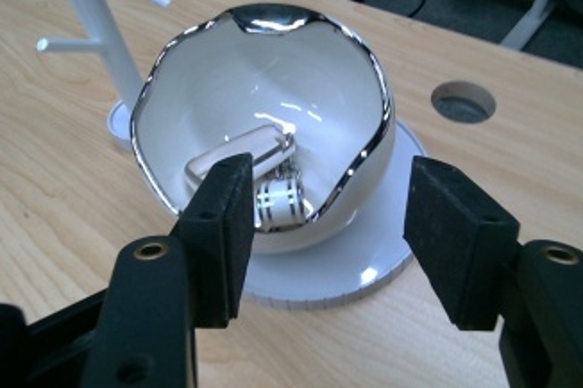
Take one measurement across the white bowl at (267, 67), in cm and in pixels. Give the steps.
Physical span ≈ 13.5 cm
Opposite edges: (152, 69), (382, 176)
Span in pixels = √((382 − 152)² + (176 − 69)²) = 254 px
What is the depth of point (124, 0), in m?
0.447
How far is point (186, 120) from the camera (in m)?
0.241
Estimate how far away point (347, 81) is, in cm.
21.3
